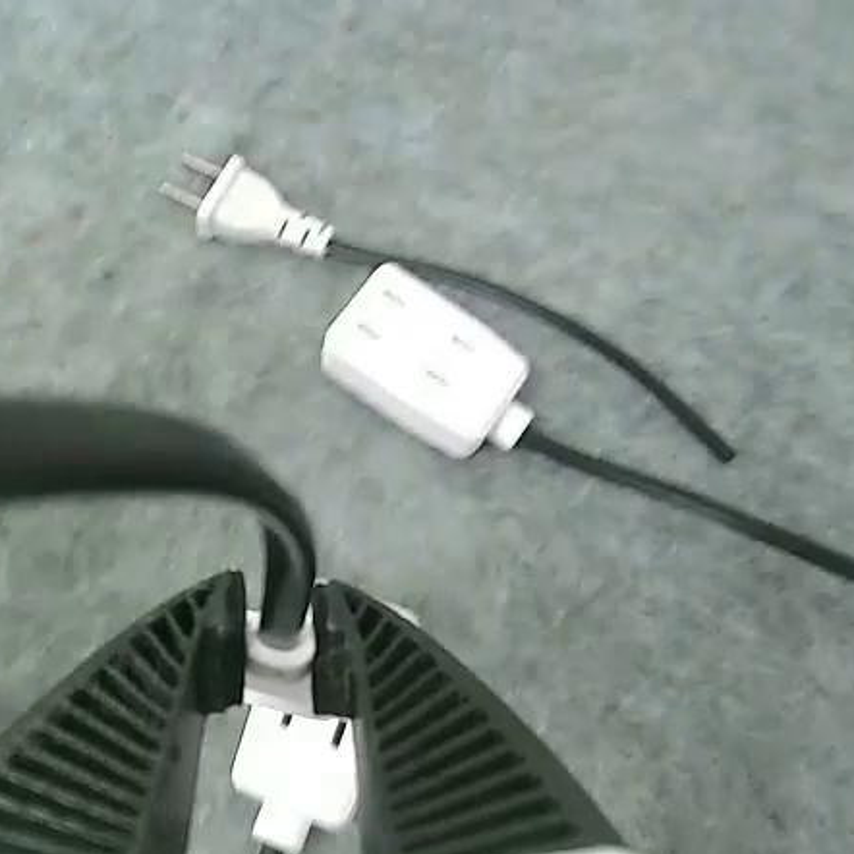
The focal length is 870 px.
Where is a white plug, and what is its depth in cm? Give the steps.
Location: (404, 346)
Opposite edges: (345, 308), (523, 431)
Size in pixels = sqrt((523 - 345)^2 + (431 - 308)^2) = 216 px
True size: about 5.7 cm
Distance from the camera = focal length * true size / size in pixels = 870 * 5.7 / 216 = 23.0 cm
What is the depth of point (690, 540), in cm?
22.6
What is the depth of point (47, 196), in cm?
27.0
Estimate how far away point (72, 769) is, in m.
0.088
